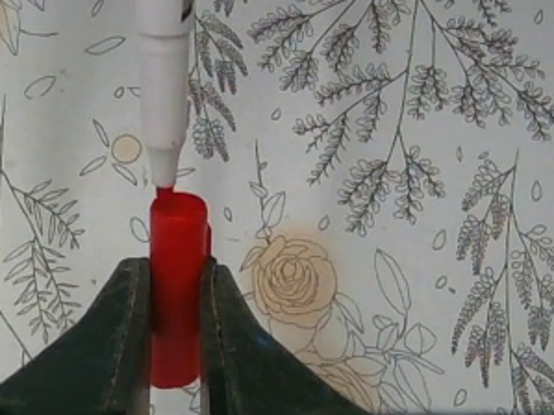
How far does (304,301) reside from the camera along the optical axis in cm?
22.3

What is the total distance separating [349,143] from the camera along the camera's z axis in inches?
9.27

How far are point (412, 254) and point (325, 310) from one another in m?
0.03

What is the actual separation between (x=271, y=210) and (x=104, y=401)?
15.0 centimetres

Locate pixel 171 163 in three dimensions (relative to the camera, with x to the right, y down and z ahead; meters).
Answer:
(-0.019, -0.008, 0.130)

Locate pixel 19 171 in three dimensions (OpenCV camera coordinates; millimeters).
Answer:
(-78, -11, 214)

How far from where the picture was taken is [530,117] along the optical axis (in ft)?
0.82

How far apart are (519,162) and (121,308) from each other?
0.556 feet

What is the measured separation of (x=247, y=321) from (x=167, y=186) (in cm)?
3.4

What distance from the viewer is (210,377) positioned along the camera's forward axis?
89 millimetres

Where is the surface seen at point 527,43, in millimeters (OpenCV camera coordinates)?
(83, -55, 255)

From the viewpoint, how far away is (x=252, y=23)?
0.779ft

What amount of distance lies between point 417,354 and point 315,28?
108 millimetres

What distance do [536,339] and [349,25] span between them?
115mm

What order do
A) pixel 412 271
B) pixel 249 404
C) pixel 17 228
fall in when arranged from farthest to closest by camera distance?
pixel 412 271, pixel 17 228, pixel 249 404

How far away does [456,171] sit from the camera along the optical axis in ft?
0.79

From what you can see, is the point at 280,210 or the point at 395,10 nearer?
the point at 280,210

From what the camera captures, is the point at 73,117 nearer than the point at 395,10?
Yes

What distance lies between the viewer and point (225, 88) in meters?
0.23

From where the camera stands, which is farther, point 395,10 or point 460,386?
point 395,10

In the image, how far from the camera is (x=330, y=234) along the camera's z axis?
0.23 meters

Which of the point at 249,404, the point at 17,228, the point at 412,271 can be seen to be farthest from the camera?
the point at 412,271

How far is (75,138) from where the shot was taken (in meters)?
0.22
